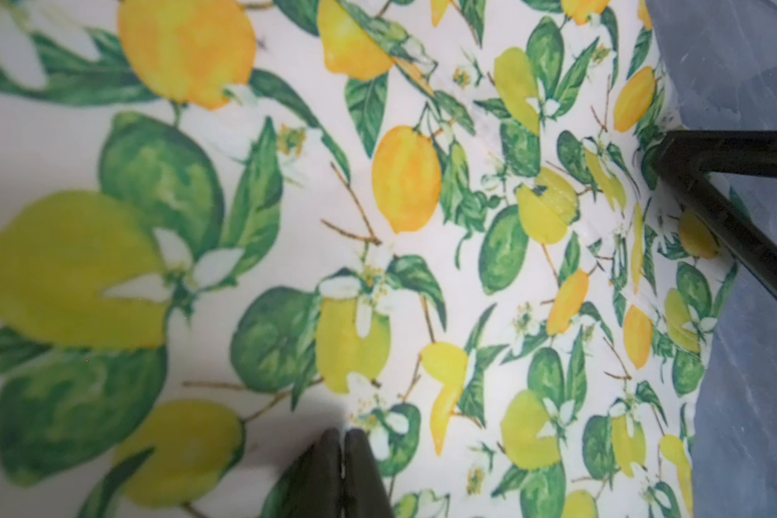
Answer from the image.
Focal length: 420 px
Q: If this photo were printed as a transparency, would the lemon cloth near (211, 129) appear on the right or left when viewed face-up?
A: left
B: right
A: A
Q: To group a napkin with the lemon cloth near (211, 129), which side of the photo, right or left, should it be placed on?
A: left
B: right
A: A
